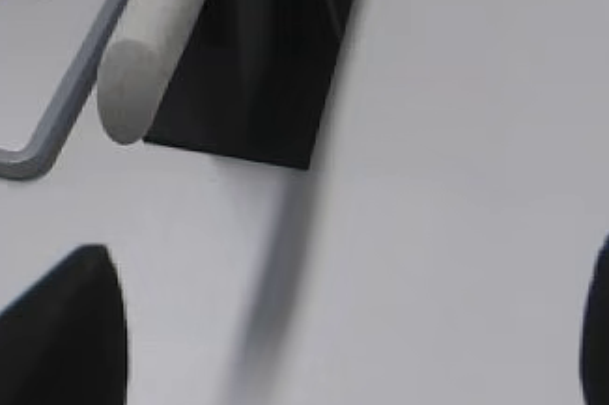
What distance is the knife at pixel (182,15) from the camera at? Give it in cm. around 28.2 cm
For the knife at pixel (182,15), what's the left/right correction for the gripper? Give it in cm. 5.2 cm to the left
